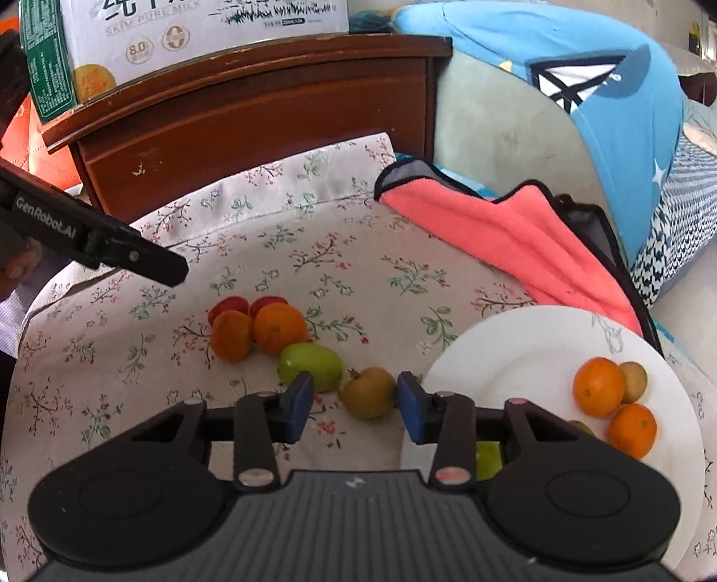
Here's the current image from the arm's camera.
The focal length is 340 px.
If the yellow-brown round fruit at (x=369, y=393) were picked up and set down at the white round plate at (x=516, y=358), it would have traveled across the image to the right.
Carrying the white round plate at (x=516, y=358) to the green oval fruit at (x=309, y=361) means a horizontal move to the left in the frame.
